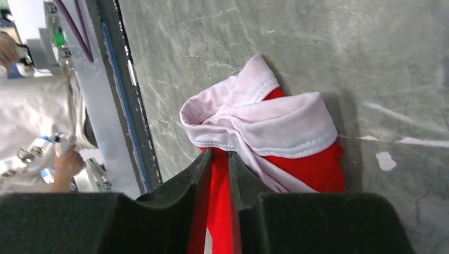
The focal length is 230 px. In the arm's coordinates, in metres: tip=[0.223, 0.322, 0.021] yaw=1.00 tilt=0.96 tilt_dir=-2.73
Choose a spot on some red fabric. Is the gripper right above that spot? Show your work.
Red fabric: at (315, 169)
Where the gripper would land: (233, 149)
Gap right in the picture ≈ 0.065 m
Gap up in the picture ≈ 0.021 m (measured parallel to the ground, though from here the point appears below the landing spot)
Picture right, in the arm's axes = (cos(yaw), sin(yaw)) = (cos(1.00), sin(1.00)) = (0.540, 0.841)
Picture up, in the arm's axes = (-sin(yaw), cos(yaw)) = (-0.841, 0.540)
Move = gap right × picture right + gap up × picture up = 0.065 × (0.540, 0.841) + 0.021 × (-0.841, 0.540) = (0.017, 0.066) m
Goal = tip + move = (0.223, 0.322) + (0.017, 0.066) = (0.240, 0.388) m
Length of the move = √(0.017² + 0.066²) = 0.068 m
Lined up (within 0.02 m)? 0.068 ≥ 0.02, so no
